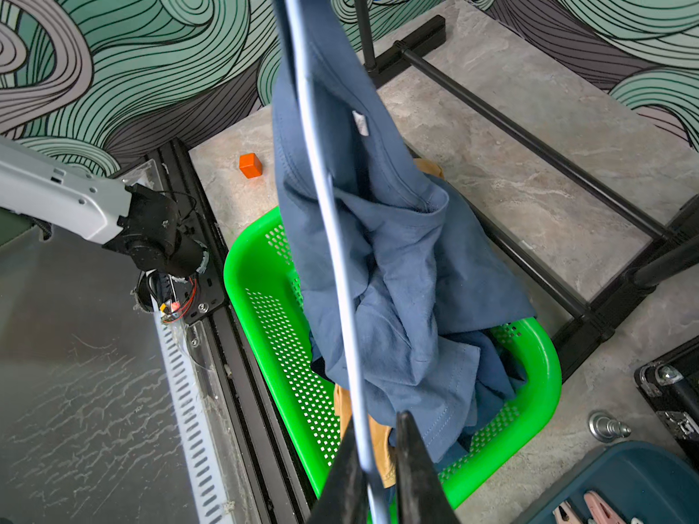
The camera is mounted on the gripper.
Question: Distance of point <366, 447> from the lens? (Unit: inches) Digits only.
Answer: 3.0

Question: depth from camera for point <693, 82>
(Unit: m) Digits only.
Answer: 0.395

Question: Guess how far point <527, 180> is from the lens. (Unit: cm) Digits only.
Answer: 45.9

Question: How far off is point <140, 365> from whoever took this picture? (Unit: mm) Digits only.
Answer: 489

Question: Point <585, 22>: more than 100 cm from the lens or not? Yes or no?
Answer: no

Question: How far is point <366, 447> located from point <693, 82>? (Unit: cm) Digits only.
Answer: 67.5

